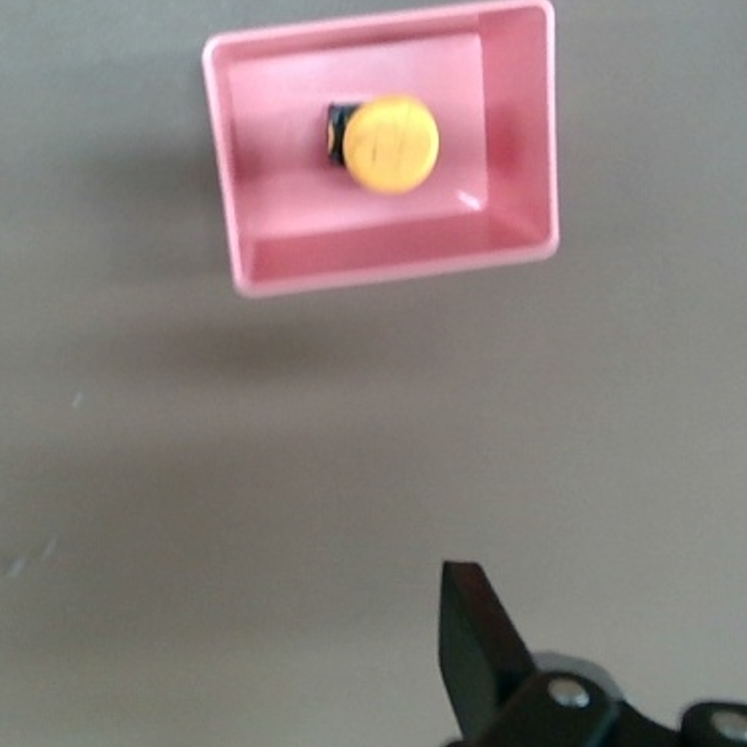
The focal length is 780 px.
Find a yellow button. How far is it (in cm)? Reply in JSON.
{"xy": [387, 147], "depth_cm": 31.3}
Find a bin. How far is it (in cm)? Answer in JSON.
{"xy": [517, 139], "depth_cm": 36.2}
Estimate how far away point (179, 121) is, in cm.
38.7
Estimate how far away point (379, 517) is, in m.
0.453
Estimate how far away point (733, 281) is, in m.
0.427
